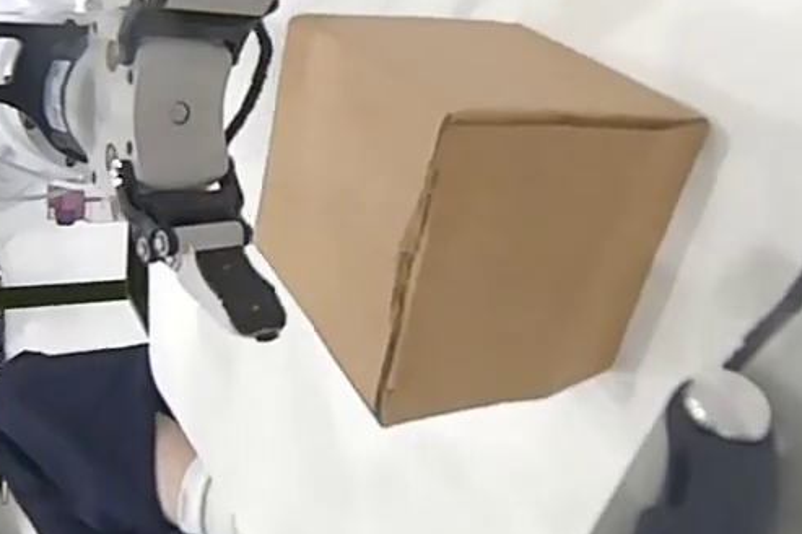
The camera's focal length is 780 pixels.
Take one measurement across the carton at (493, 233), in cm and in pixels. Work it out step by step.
Real size ≈ 11.4 cm
Endpoints: (261, 188), (652, 265)
Size in the image = √((652 − 261)² + (265 − 188)²) = 399 px
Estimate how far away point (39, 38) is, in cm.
30.6
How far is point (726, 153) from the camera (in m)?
0.19
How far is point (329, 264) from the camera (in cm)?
20.7
